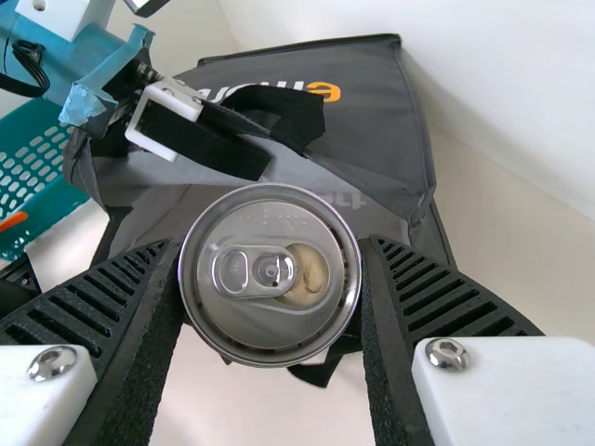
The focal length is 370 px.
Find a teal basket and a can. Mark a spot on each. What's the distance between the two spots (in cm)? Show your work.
Teal basket: at (44, 135), depth ≈ 70.9 cm
Can: at (270, 268), depth ≈ 10.5 cm
Difference in the image plane ≈ 52.4 cm
Depth difference = 70.9 − 10.5 = 60.4 cm
Distance = √(difference in the image plane² + depth difference²) = √(52.4² + 60.4²) = 80.0 cm
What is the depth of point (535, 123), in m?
0.406
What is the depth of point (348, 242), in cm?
10.9
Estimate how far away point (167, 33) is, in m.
0.799
